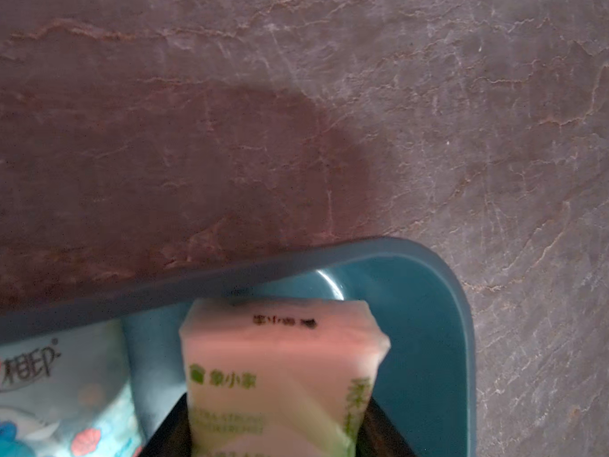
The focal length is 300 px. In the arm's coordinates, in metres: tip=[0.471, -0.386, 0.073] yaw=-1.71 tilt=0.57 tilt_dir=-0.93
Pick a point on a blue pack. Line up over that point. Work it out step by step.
Blue pack: at (35, 408)
Spot straight below the gripper: (275, 405)
Offset right in the picture: about -0.067 m
Offset up in the picture: about 0.003 m
Picture right, in the arm's axes = (cos(yaw), sin(yaw)) = (cos(-1.71), sin(-1.71)) = (-0.139, -0.990)
Picture up, in the arm's axes = (-sin(yaw), cos(yaw)) = (0.990, -0.139)
Move = offset right * picture right + offset up * picture up = -0.067 * (-0.139, -0.990) + 0.003 * (0.990, -0.139) = (0.012, 0.066) m
Goal = tip + move = (0.471, -0.386) + (0.012, 0.066) = (0.483, -0.320) m
Length of the move = sqrt(0.012^2 + 0.066^2) = 0.067 m
Lined up before moving (within 0.02 m)? 0.067 >= 0.02, so no
